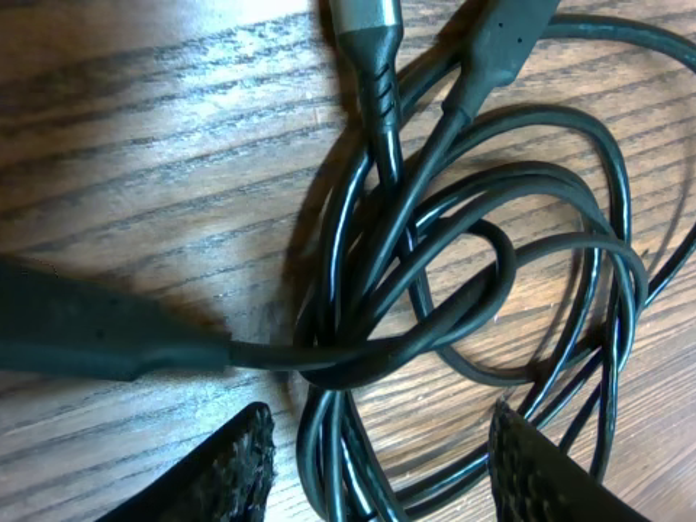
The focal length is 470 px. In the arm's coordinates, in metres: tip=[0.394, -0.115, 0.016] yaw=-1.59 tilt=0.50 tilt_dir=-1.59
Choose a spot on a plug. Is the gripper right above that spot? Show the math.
Plug: pixel (506, 31)
Going straight down, the gripper lands at: (350, 384)
Offset right in the picture ≈ 0.037 m
Offset up in the picture ≈ 0.073 m
Picture right, in the arm's axes = (cos(yaw), sin(yaw)) = (cos(-1.59), sin(-1.59)) = (-0.019, -1.000)
Picture up, in the arm's axes = (-sin(yaw), cos(yaw)) = (1.000, -0.019)
Move = offset right * picture right + offset up * picture up = 0.037 * (-0.019, -1.000) + 0.073 * (1.000, -0.019) = (0.072, -0.038) m
Goal = tip + move = (0.394, -0.115) + (0.072, -0.038) = (0.466, -0.153) m
Distance to move = sqrt(0.072^2 + (-0.038)^2) = 0.081 m
Lined up (within 0.02 m)? 0.081 >= 0.02, so no
